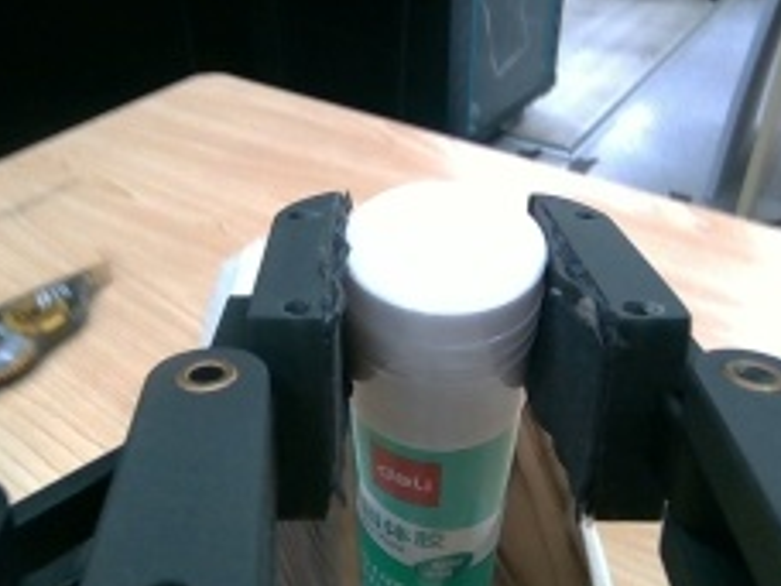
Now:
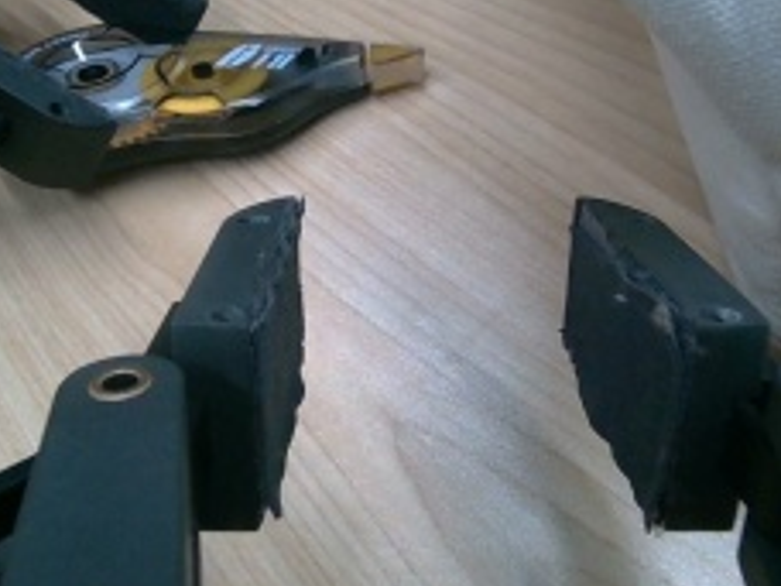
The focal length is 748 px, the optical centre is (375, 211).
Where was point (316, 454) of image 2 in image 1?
out of view
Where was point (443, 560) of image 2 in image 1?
out of view
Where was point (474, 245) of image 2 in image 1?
out of view
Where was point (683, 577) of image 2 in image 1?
out of view
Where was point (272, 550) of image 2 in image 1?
out of view
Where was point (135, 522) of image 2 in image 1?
on the gripper
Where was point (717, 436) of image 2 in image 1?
on the gripper
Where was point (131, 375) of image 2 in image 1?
on the gripper
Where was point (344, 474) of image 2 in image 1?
out of view
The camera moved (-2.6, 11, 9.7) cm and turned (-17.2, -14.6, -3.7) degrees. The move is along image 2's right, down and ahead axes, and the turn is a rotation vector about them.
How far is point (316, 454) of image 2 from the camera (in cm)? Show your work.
Same point in image 1: out of view, so can't triangulate
Depth ≈ 12.5 cm
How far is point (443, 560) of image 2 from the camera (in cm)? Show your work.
Same point in image 1: out of view, so can't triangulate
Depth ≈ 11.1 cm
